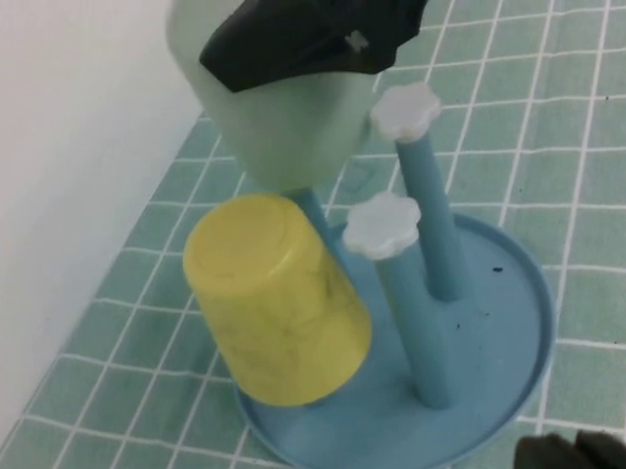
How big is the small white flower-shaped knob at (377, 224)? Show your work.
Actual span ≈ 3.0 cm
Edges: (347, 217), (417, 235)
Apparent span = √((417 − 347)² + (235 − 217)²) = 72 px
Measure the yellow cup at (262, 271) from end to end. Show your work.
Actual span ≈ 9.9 cm
Edges: (225, 202), (327, 394)
Apparent span = √((327 − 225)² + (394 − 202)²) = 217 px
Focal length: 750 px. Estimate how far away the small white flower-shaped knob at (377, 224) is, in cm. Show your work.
Depth = focal length × actual span / apparent span = 750 × 3.0 / 72 = 31.2 cm
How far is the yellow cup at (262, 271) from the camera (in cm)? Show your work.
Depth = focal length × actual span / apparent span = 750 × 9.9 / 217 = 34.2 cm
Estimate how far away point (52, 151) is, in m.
0.47
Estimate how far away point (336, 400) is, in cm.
40.7
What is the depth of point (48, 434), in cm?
46.6
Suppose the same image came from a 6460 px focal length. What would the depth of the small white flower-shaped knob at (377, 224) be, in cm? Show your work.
Depth = focal length × actual span / apparent span = 6460 × 3.0 / 72 = 269.2 cm
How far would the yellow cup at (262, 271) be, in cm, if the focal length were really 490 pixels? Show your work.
Depth = focal length × actual span / apparent span = 490 × 9.9 / 217 = 22.4 cm
